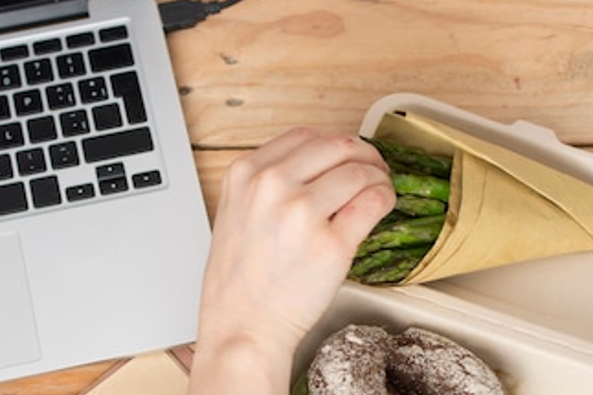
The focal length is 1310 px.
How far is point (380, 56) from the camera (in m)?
0.783
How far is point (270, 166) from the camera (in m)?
0.664
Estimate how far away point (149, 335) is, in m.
0.725
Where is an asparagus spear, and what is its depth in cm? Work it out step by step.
Pixel: (412, 158)
Opposite edges: (369, 142), (450, 171)
Size in pixels = √((450 - 369)² + (171 - 142)²) = 86 px
Physical size ≈ 4.7 cm
Distance = focal length · physical size / size in pixels = 1310 · 4.7 / 86 = 71.6 cm
